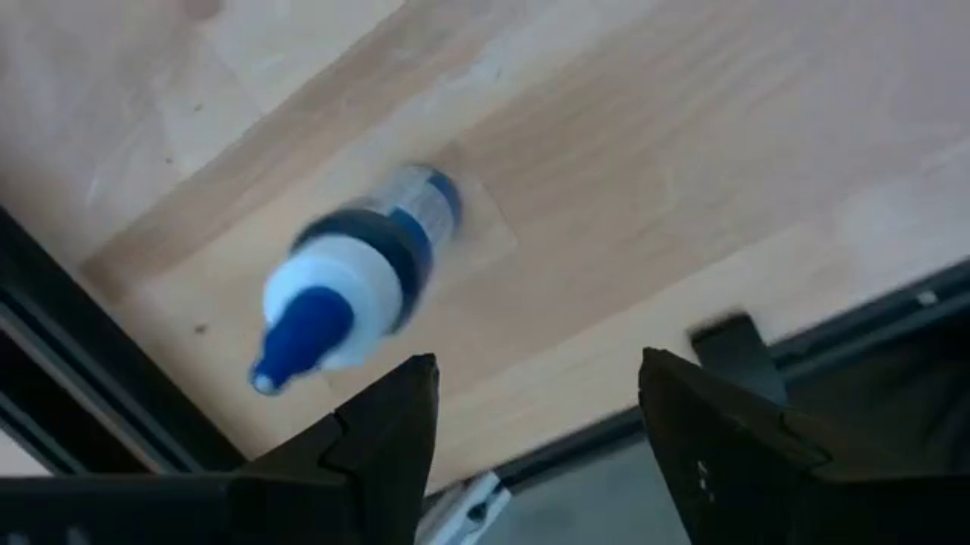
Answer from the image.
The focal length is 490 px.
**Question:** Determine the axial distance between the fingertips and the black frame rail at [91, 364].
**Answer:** 0.090 meters

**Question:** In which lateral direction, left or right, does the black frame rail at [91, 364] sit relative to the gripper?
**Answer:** Left

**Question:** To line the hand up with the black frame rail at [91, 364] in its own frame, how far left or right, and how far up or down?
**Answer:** Left 0.185 meters, down 0.053 meters

